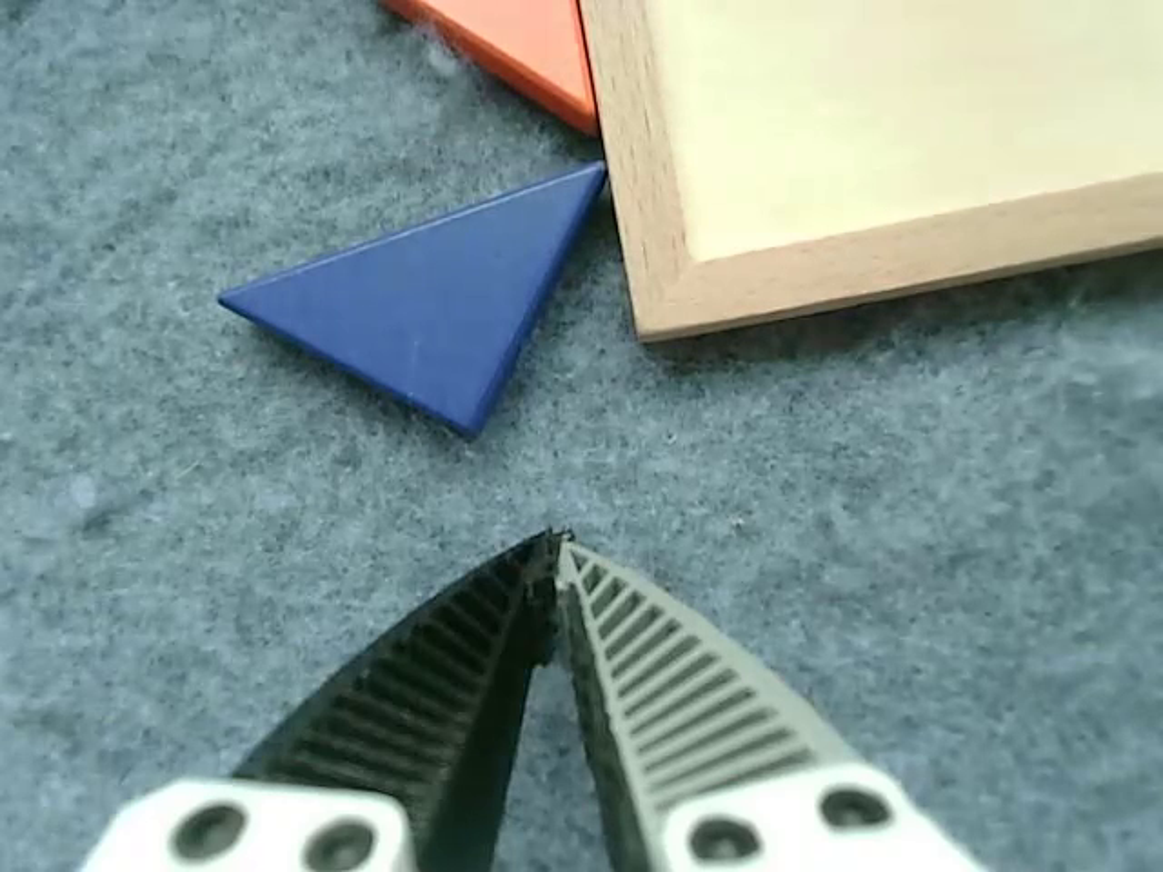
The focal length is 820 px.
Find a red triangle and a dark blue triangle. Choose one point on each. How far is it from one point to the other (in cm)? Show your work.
Red triangle: at (527, 40), depth: about 12.9 cm
Dark blue triangle: at (426, 309), depth: about 12.8 cm
Offset in the image plane: about 4.5 cm
Depth offset = 12.9 - 12.8 = 0.1 cm
Distance = sqrt(offset in the image plane^2 + depth offset^2) = sqrt(4.5^2 + 0.1^2) = 4.5 cm
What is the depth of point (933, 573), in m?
0.128
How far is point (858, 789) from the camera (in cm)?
7.4
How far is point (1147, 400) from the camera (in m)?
0.126
